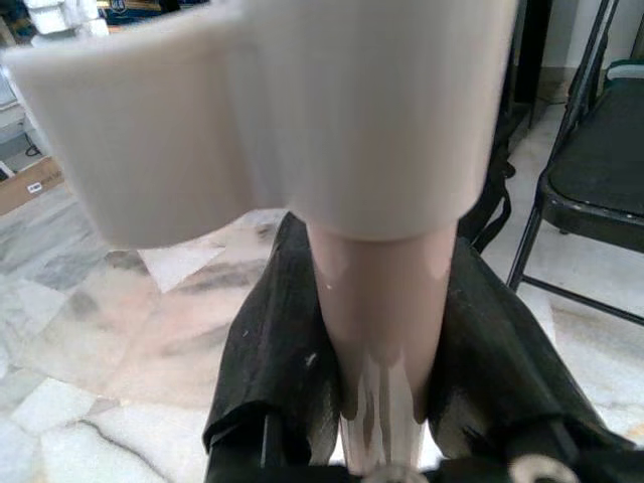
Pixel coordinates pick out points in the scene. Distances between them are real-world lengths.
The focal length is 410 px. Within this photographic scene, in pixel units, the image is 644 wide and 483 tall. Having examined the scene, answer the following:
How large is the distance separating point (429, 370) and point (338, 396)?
0.050 feet

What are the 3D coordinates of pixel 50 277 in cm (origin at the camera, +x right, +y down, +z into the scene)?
(-82.0, 12.2, 121.4)

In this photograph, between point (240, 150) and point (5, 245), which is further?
point (5, 245)

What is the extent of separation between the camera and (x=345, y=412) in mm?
70

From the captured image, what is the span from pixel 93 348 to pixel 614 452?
111.0 cm

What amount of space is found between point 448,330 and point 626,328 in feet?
2.904

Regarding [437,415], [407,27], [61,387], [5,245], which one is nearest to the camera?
[407,27]

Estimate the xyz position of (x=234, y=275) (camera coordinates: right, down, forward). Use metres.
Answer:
(-0.229, 0.100, 1.052)

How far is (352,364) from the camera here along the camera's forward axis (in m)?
0.061

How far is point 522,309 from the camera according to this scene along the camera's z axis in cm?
6.8

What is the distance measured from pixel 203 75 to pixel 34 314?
1322 millimetres

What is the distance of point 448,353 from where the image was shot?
0.062 metres

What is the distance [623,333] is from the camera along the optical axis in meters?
0.742

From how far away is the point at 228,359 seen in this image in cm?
6.4

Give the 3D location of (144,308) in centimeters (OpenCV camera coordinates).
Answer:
(-45.7, 18.3, 103.3)

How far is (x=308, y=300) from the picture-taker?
0.065 metres

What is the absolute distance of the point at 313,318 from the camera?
0.206 ft

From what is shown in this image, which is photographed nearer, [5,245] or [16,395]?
[16,395]

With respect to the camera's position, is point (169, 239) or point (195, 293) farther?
point (195, 293)

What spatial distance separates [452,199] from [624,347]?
0.864 metres

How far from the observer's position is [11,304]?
1.156m

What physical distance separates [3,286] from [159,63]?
4.995 ft

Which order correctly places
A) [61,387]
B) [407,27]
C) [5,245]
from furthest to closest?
[5,245]
[61,387]
[407,27]
